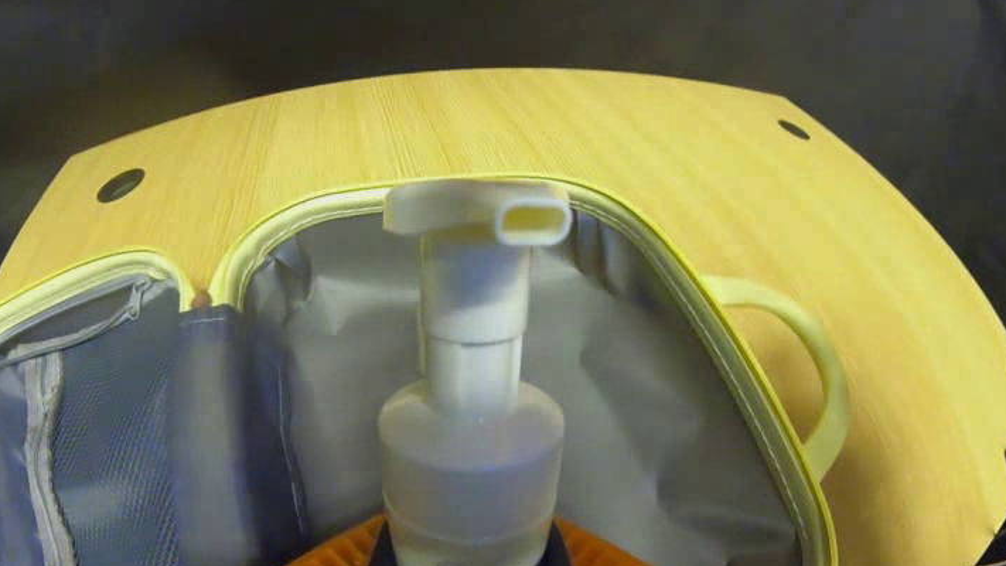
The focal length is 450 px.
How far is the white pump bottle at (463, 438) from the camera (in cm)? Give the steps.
Actual size ≈ 4.0 cm
Edges: (380, 436), (561, 441)
Size in pixels = √((561 − 380)² + (441 − 436)²) = 181 px
Depth = focal length × actual size ÷ size in pixels = 450 × 4.0 ÷ 181 = 9.9 cm
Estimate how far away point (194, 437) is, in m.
0.15
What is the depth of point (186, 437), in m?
0.15
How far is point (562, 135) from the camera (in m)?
0.42
